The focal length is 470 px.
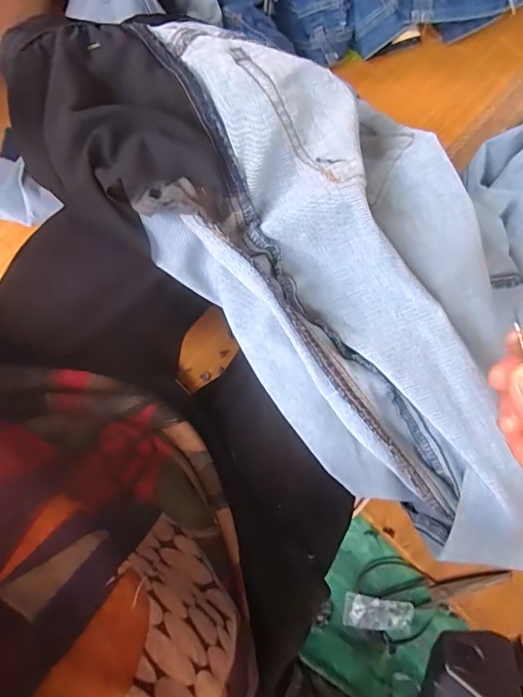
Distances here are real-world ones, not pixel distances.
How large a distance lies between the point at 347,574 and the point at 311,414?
1.452 ft

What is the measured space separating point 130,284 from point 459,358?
21.5 centimetres

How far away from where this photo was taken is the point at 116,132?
0.250 metres

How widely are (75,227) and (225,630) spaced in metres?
0.265

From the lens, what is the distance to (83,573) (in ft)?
0.698

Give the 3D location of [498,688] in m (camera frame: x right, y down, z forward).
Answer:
(0.090, 0.128, 0.184)

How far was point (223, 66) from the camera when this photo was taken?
0.901 ft

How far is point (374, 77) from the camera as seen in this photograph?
0.726 meters

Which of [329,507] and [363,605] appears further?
[363,605]

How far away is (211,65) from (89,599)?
0.290 m

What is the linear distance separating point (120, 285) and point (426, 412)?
0.210 m

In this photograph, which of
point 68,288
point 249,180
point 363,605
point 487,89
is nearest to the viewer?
point 249,180

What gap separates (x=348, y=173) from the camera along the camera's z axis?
25.8 cm

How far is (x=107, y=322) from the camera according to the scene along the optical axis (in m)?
0.327

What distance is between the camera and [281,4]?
2.340ft

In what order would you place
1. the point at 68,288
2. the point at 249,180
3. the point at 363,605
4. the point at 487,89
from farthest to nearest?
1. the point at 487,89
2. the point at 363,605
3. the point at 68,288
4. the point at 249,180

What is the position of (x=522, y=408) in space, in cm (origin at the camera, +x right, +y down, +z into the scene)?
(10.8, 2.4, 19.5)

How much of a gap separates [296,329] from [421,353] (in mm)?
81

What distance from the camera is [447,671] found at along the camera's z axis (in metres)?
0.187

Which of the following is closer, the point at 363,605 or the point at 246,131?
the point at 246,131

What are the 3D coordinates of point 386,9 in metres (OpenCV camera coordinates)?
(0.187, -0.507, 0.675)

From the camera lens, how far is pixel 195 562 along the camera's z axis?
0.883 feet
